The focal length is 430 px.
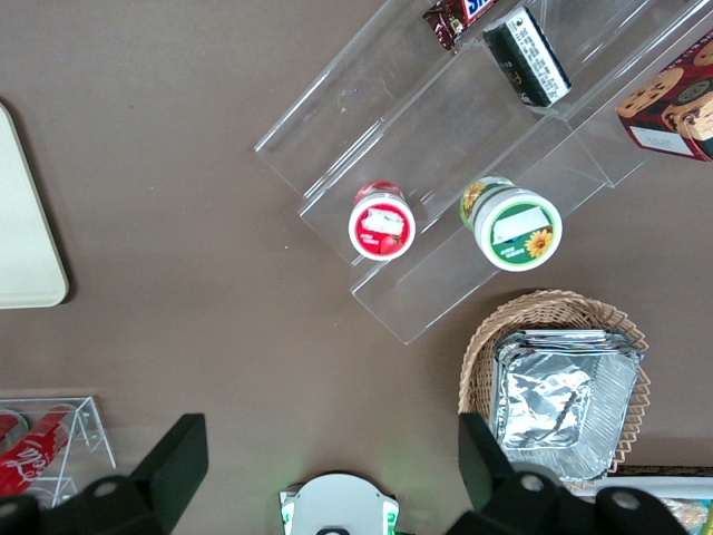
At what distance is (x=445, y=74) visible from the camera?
460 mm

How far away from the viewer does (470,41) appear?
1.458 ft

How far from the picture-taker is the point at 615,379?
19.82 inches

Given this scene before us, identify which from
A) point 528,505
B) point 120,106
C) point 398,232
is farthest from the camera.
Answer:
point 120,106

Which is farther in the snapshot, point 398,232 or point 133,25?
point 133,25

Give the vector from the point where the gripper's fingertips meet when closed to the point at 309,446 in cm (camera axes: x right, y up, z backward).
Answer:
(-7.1, -22.0, -50.1)

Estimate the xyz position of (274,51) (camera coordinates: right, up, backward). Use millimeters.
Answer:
(-93, 232, -457)

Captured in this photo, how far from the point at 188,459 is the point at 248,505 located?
26.98 inches

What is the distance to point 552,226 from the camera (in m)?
0.284

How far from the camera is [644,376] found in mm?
559

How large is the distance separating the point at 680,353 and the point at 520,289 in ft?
0.821

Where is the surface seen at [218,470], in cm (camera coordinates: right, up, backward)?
(-22.7, -32.3, -67.8)

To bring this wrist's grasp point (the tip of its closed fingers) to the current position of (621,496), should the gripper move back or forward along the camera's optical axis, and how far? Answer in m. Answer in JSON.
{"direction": "back", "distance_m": 0.066}

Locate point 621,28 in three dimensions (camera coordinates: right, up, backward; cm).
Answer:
(26.4, 24.5, -43.3)

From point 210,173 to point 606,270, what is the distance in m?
0.504

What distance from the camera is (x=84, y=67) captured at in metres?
0.466

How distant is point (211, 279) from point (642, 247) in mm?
546

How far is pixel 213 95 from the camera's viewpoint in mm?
474

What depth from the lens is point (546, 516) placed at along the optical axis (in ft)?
0.279

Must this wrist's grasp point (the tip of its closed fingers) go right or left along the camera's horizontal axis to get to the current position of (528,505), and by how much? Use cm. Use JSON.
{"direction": "right", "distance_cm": 4.4}

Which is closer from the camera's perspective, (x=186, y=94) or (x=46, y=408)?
(x=186, y=94)

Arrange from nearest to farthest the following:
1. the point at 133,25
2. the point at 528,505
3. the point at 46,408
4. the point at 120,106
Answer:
the point at 528,505
the point at 133,25
the point at 120,106
the point at 46,408

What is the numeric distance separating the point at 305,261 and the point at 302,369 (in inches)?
6.42

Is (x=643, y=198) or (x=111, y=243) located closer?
(x=643, y=198)

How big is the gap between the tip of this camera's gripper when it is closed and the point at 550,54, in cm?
31.6

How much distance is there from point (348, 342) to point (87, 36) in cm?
46.4

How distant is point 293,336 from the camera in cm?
58.5
